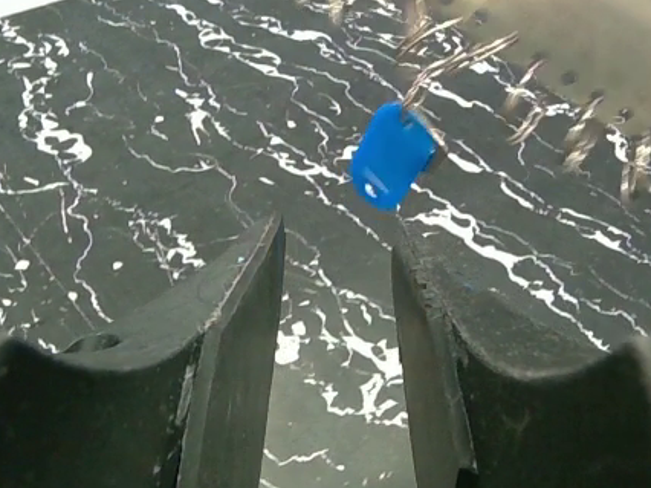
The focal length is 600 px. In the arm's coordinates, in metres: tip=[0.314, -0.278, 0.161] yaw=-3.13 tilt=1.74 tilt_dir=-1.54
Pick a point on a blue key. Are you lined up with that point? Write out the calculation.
Blue key: pixel (399, 147)
Where the gripper would land if it went straight down: (301, 486)
Error right in the picture: about 0.016 m
Error up in the picture: about 0.026 m
Picture right, in the arm's axes = (cos(yaw), sin(yaw)) = (cos(-3.13), sin(-3.13)) = (-1.000, -0.012)
Picture up, in the arm's axes = (-sin(yaw), cos(yaw)) = (0.012, -1.000)
Move = error right * picture right + error up * picture up = 0.016 * (-1.000, -0.012) + 0.026 * (0.012, -1.000) = (-0.016, -0.026) m
New position = tip + move = (0.314, -0.278) + (-0.016, -0.026) = (0.298, -0.304) m
Distance to move = sqrt((-0.016)^2 + (-0.026)^2) = 0.031 m
Lined up (within 0.02 m)? 0.031 >= 0.02, so no
